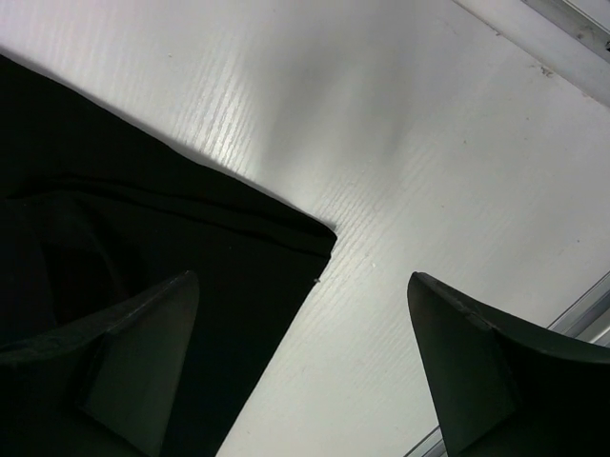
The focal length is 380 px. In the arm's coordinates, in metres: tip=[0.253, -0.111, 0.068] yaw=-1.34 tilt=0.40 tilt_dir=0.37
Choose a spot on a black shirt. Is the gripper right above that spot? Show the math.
Black shirt: at (114, 219)
Spot straight below the gripper: (304, 207)
Error right in the image ≈ -0.108 m
Error up in the image ≈ -0.009 m
Image right, in the arm's axes = (cos(yaw), sin(yaw)) = (cos(-1.34), sin(-1.34)) = (0.229, -0.973)
Image up, in the arm's axes = (-sin(yaw), cos(yaw)) = (0.973, 0.229)
Move = error right × image right + error up × image up = -0.108 × (0.229, -0.973) + (-0.009) × (0.973, 0.229) = (-0.033, 0.103) m
Target = tip + move = (0.253, -0.111) + (-0.033, 0.103) = (0.220, -0.008) m
Distance to move = √((-0.033)² + 0.103²) = 0.108 m
Lined up (within 0.02 m)? 0.108 ≥ 0.02, so no
